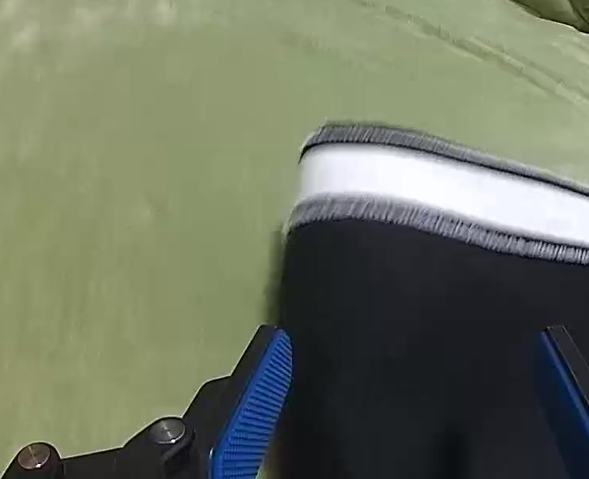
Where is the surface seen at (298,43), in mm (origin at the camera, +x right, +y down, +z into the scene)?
(-2, -169, 403)

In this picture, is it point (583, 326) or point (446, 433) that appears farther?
point (583, 326)

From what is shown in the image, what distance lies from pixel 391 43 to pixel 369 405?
1.243ft

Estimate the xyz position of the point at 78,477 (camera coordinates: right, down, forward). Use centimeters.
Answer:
(-4.2, 4.3, 7.6)

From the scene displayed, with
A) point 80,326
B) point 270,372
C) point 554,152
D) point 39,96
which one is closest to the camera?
point 270,372

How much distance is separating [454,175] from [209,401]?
0.520ft

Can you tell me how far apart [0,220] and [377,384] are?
21.3cm

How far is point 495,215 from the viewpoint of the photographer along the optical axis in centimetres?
20.0

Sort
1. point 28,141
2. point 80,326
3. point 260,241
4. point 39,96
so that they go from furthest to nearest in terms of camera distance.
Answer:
point 39,96
point 28,141
point 260,241
point 80,326

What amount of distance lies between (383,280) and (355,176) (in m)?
0.051

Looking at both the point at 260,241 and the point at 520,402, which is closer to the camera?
the point at 520,402

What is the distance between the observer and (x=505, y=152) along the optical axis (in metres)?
0.335

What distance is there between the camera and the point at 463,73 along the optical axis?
41.5 cm

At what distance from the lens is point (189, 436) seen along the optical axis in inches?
3.13

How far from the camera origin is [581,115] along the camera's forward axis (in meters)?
0.403

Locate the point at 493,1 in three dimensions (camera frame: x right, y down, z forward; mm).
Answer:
(262, -332, 575)

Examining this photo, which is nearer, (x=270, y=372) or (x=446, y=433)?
(x=270, y=372)

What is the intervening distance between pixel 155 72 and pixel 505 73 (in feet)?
1.085

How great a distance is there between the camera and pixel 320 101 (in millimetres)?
342

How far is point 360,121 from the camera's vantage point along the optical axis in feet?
1.093

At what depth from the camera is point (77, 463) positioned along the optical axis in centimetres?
7.9

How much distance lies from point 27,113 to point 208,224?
6.65 inches

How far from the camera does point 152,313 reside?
21.1 centimetres
